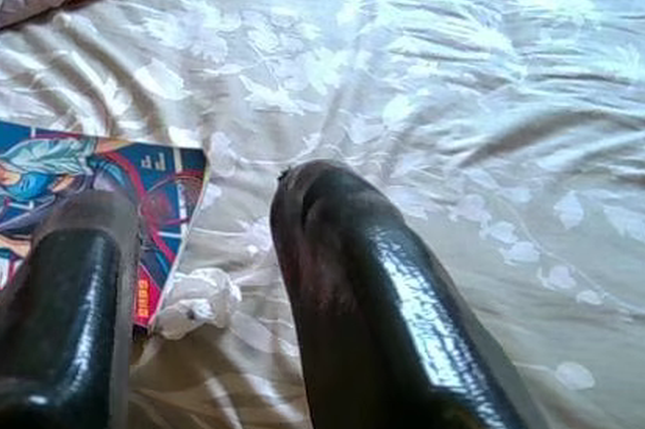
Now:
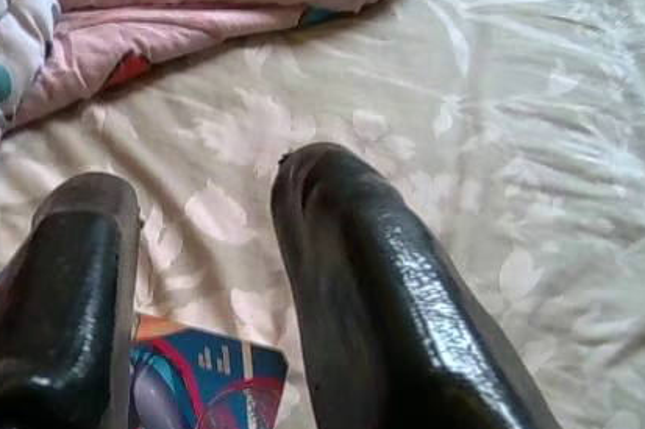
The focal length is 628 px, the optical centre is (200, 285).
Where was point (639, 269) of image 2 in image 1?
[495, 107]
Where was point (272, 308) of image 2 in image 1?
[201, 138]
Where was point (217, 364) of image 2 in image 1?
[155, 165]
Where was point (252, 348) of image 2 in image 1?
[181, 151]
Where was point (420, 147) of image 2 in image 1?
[325, 31]
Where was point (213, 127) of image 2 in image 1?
[158, 23]
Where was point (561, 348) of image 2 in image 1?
[427, 157]
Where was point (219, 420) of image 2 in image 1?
[157, 200]
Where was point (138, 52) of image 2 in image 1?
out of view
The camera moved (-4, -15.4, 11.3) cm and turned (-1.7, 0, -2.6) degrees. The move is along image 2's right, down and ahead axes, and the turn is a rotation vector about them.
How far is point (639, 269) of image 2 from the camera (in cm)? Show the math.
Match in image 1: (495, 107)
Lens distortion: too large to triangulate
Depth ≈ 44.0 cm
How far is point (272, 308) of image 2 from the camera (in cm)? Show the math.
Match in image 1: (201, 138)
Lens distortion: small
With the camera's turn undone = (201, 138) rotated by (1.7, 0, 2.6) degrees = (208, 118)
Disparity in y = 118 − 308 = -190 px
Pixels from centre = 118 − 285 = -167 px
Depth = (focal length × move down − pixels from centre × move ahead) / disparity = (628 × (-15.4) − (-167) × 11.3) / (-190) = (-9671.2 − (-1887.1)) / (-190) = -7784.1 / (-190) = 41.0 cm
